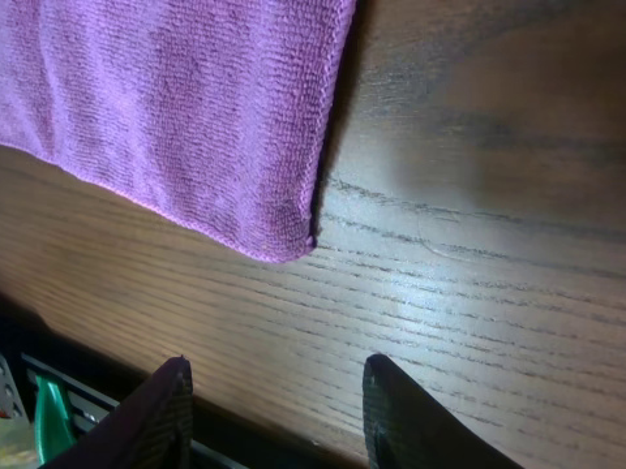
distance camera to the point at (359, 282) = 0.15 m
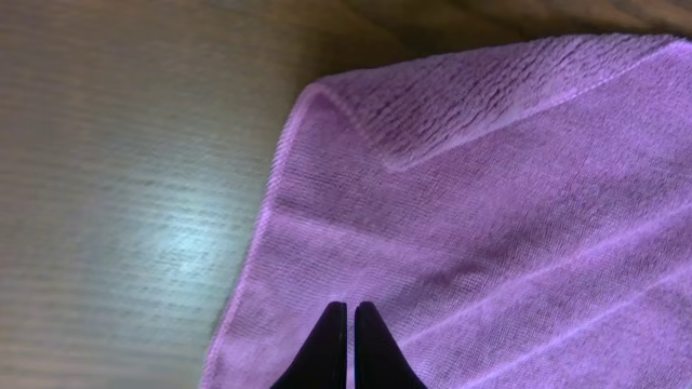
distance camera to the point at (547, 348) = 0.20 m
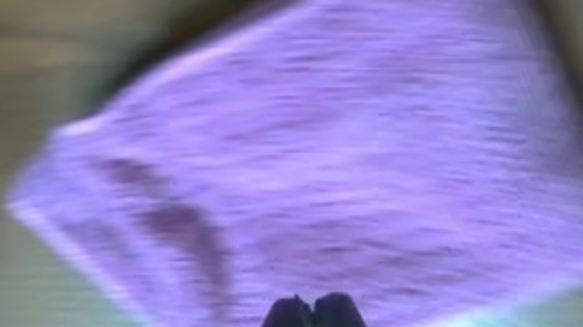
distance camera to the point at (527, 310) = 0.23 m
